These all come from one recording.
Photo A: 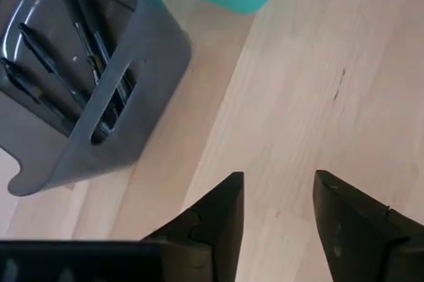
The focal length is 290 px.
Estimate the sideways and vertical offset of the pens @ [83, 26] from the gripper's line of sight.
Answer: 140 mm left, 60 mm up.
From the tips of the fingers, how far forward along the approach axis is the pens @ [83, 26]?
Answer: Roughly 149 mm.
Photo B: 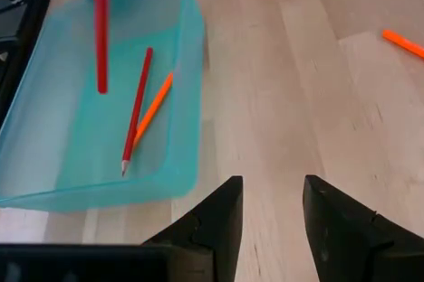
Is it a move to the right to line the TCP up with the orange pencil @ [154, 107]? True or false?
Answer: False.
